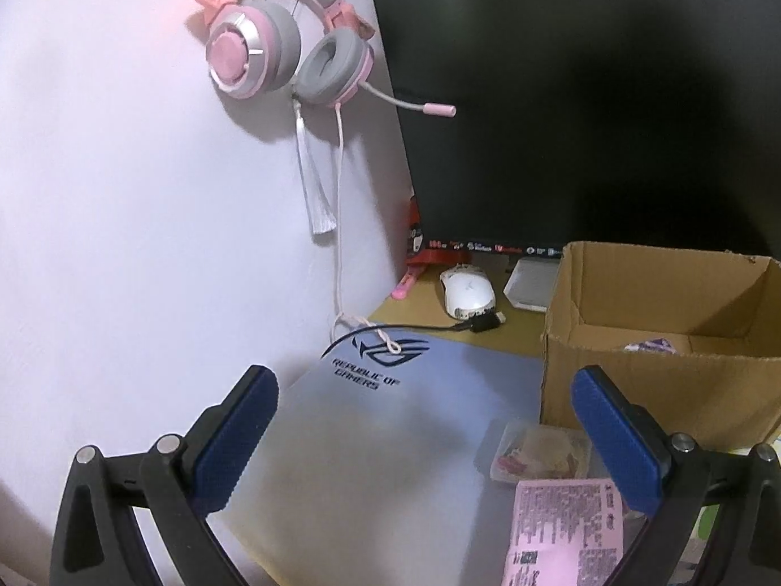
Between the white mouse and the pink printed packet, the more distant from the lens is the white mouse.
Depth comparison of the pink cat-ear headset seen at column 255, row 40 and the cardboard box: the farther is the cardboard box.
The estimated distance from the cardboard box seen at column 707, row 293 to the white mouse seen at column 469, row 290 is eleven inches.
